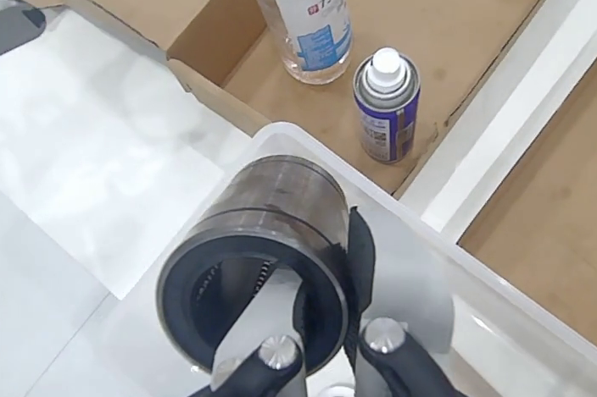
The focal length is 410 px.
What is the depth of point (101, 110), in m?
0.40
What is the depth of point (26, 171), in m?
0.39
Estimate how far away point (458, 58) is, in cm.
35.7
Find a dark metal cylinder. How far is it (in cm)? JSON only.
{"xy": [282, 212], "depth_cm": 10.8}
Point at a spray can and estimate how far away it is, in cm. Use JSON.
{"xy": [387, 79], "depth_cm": 24.8}
